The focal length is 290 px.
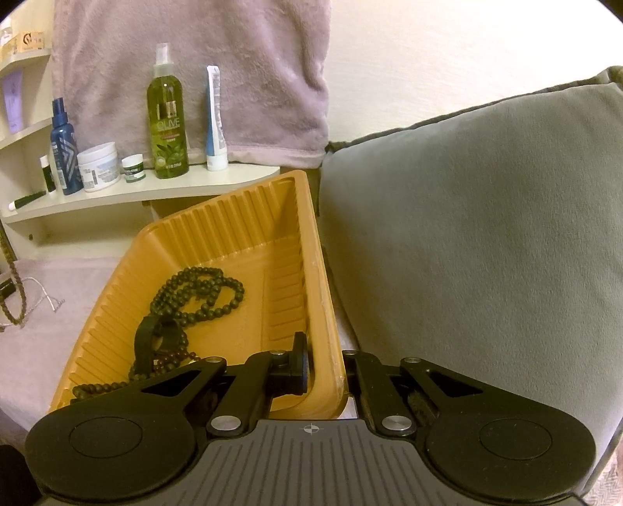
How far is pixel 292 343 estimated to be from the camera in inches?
7.40

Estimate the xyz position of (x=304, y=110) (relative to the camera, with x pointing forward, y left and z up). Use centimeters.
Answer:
(33.6, 1.4, 19.9)

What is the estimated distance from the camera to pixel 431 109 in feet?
1.264

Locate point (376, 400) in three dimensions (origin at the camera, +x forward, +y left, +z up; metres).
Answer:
(0.065, -0.015, -0.033)

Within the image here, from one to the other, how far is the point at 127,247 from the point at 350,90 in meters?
0.406

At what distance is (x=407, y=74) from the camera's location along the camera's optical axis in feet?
1.154

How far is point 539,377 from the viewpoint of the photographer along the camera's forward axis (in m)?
0.118

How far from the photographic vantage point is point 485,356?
0.147 meters

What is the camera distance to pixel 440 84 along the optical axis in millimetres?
360

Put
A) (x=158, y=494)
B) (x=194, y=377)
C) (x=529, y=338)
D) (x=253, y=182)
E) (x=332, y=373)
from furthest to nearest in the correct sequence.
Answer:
(x=253, y=182) → (x=529, y=338) → (x=332, y=373) → (x=194, y=377) → (x=158, y=494)

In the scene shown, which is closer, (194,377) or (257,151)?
(194,377)

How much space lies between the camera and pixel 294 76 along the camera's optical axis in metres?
0.310

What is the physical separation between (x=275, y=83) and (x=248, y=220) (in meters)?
0.180

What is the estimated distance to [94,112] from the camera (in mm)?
286

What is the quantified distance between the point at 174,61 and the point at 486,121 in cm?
36.0

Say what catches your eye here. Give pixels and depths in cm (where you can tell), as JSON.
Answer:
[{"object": "grey cushion", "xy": [487, 234], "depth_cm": 14.9}, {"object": "dark green bead necklace", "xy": [203, 288]}, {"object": "thin pale chain", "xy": [46, 296]}, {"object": "reddish bead string", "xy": [171, 358]}, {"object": "lilac cloth", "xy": [78, 311], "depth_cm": 25.9}]

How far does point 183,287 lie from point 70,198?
0.245 metres

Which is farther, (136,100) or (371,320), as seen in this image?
(136,100)
